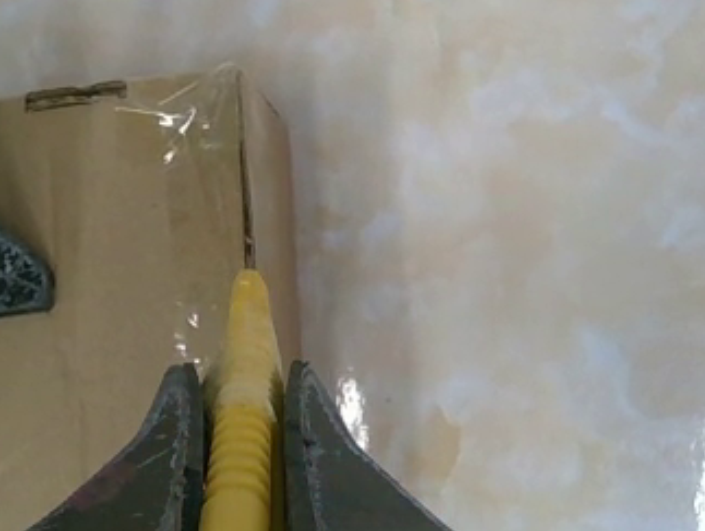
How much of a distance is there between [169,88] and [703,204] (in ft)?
0.490

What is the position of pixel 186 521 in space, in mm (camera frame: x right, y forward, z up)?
(-18, 90, -27)

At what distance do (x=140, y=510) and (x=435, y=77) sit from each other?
19.9 centimetres

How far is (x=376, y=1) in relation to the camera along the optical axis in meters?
0.266

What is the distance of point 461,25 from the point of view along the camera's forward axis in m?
0.261

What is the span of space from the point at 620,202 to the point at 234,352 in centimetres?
14.5

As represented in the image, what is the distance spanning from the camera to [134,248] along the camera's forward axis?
0.708 feet

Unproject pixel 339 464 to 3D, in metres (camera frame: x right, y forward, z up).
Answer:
(-0.002, 0.100, -0.023)

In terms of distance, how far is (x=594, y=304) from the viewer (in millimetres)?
246

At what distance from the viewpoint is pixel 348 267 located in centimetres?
25.8

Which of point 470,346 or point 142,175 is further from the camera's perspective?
point 470,346

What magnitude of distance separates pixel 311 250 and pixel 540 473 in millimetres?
92

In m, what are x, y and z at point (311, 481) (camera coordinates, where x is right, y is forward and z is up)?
(-0.005, 0.094, -0.024)

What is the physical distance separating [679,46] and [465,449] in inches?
5.09

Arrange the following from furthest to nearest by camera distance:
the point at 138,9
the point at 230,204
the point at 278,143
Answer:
the point at 138,9 → the point at 278,143 → the point at 230,204

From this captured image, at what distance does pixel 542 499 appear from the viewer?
0.243 meters

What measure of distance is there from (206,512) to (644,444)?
0.171 metres

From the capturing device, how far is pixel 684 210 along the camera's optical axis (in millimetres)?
246

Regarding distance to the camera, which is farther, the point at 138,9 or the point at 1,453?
the point at 138,9

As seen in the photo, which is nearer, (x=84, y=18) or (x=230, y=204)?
(x=230, y=204)

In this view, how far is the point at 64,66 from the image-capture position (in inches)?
11.04

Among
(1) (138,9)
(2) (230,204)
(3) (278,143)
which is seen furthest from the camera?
(1) (138,9)

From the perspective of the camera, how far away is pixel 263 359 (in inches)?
5.63
